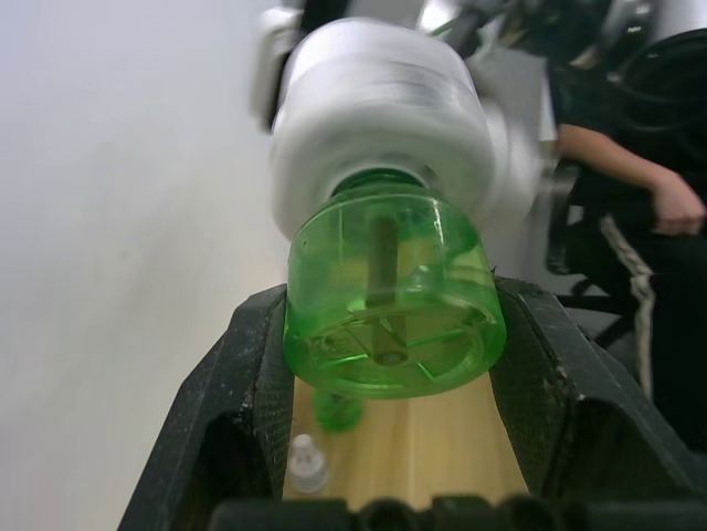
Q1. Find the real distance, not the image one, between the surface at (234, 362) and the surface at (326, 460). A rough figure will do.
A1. 32 centimeters.

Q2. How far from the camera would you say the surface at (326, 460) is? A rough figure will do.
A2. 35 centimeters.

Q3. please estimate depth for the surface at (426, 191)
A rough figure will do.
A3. 8 centimeters.

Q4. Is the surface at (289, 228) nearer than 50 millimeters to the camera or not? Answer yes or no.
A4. No.

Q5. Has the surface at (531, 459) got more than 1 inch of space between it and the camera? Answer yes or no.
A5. Yes.

